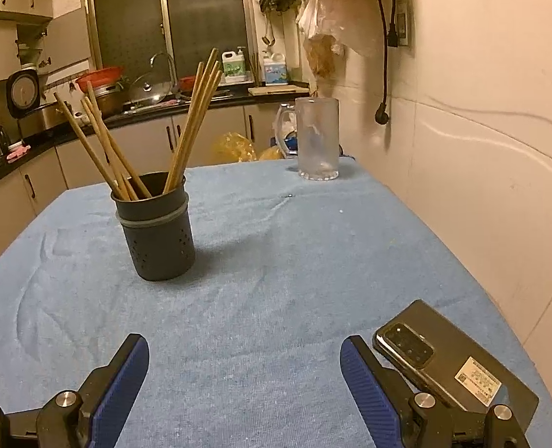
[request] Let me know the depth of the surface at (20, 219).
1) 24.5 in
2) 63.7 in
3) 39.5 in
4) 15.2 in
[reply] 3)
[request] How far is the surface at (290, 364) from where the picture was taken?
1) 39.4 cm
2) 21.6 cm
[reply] 2)
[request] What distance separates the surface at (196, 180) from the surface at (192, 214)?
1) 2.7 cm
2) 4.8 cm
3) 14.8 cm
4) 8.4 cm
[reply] 3)
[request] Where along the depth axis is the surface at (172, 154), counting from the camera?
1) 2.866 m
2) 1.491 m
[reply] 2)
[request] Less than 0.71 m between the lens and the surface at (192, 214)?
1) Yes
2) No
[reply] 1)
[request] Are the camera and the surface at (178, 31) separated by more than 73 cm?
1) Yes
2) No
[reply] 1)
